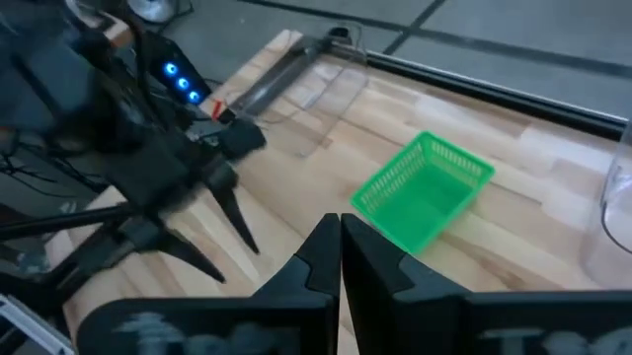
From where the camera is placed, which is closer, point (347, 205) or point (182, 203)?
point (182, 203)

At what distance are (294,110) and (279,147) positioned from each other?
94mm

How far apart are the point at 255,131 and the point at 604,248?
400mm

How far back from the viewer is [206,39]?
119.59 inches

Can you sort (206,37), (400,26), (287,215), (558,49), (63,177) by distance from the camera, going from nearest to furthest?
1. (287,215)
2. (63,177)
3. (558,49)
4. (400,26)
5. (206,37)

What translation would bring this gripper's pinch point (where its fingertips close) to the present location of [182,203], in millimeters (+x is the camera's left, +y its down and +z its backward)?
(129, 6, -177)

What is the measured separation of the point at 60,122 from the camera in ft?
0.67

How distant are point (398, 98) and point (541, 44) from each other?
158.7 cm

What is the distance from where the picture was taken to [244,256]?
1.656 feet

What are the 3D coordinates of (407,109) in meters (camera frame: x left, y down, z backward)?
(-0.161, -0.115, -0.561)

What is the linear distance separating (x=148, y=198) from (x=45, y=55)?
118 mm

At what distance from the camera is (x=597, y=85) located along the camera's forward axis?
142.5cm

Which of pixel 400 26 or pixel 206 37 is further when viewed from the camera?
pixel 206 37

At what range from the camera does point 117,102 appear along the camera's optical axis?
9.68 inches

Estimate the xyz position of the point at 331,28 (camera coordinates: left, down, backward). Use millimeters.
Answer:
(-37, -332, -719)

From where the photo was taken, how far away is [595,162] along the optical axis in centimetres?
40.7

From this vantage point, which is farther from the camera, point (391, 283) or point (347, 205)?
point (347, 205)

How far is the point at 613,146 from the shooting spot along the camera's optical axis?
1.346 ft

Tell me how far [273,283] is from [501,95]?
54.7 cm

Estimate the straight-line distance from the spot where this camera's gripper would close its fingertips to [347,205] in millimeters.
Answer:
389

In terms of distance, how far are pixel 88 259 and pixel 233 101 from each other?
54.8 cm

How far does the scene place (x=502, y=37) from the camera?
1.78m

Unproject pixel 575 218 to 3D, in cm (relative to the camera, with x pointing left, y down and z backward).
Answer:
(-31.0, 5.1, -37.9)

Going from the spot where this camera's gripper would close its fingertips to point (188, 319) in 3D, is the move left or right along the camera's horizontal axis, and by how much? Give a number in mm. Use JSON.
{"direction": "left", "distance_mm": 25}

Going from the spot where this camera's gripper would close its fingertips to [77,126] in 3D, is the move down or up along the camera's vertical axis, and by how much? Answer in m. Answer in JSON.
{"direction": "up", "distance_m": 0.052}

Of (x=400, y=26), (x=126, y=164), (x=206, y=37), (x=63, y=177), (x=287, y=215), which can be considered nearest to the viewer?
(x=126, y=164)

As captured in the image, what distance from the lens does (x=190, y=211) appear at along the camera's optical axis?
60.1 cm
